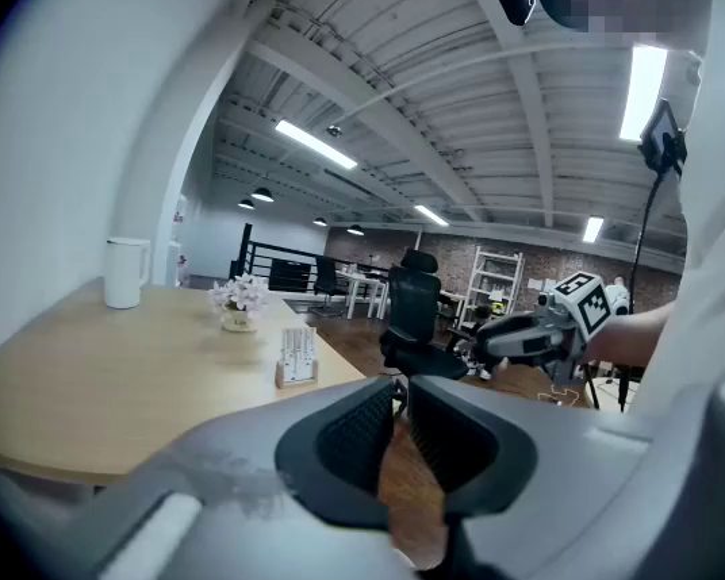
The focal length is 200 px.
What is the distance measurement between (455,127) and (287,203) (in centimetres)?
426.8

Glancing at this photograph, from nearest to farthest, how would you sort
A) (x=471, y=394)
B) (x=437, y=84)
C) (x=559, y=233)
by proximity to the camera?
(x=471, y=394) → (x=437, y=84) → (x=559, y=233)

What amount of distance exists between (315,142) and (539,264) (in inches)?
185.37

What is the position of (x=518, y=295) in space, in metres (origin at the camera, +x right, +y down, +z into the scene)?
(3.333, 0.176, 3.647)

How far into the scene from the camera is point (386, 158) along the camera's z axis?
3.10m

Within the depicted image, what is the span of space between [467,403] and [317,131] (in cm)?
374.0

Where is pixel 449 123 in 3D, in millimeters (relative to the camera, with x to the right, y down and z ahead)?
(1014, -2048, 1891)

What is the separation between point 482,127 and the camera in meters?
1.73

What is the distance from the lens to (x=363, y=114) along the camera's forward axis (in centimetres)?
174.1

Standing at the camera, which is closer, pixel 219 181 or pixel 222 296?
pixel 222 296

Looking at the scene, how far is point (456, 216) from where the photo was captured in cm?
440.8

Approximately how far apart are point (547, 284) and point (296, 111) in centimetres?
551.0

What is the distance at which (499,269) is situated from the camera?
391.7 cm

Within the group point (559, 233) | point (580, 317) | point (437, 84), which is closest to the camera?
point (580, 317)

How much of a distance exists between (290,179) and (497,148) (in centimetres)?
408.7

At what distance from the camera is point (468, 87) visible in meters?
1.26

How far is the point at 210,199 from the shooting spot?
13.768 feet

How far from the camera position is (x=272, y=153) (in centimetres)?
363.2

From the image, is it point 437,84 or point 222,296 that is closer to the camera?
point 222,296

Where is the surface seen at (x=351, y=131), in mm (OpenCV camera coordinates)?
(-240, -2332, 2548)

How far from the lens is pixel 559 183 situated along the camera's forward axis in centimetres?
191.1

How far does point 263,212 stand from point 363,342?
160.69 inches

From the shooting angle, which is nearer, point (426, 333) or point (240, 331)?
point (240, 331)
